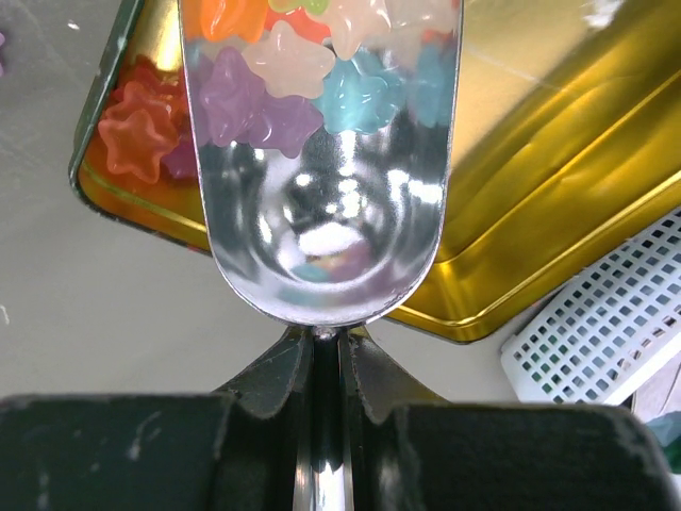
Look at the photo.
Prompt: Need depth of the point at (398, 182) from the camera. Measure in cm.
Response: Approx. 10.5 cm

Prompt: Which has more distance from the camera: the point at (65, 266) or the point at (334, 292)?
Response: The point at (65, 266)

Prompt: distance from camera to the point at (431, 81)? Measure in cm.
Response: Approx. 10.0 cm

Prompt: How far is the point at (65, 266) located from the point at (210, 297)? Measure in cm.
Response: Approx. 7.1 cm

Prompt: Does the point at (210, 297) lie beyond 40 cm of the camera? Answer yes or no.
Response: No

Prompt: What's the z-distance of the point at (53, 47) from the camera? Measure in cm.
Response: Approx. 14.7 cm

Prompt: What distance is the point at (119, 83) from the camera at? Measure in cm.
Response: Approx. 15.9 cm

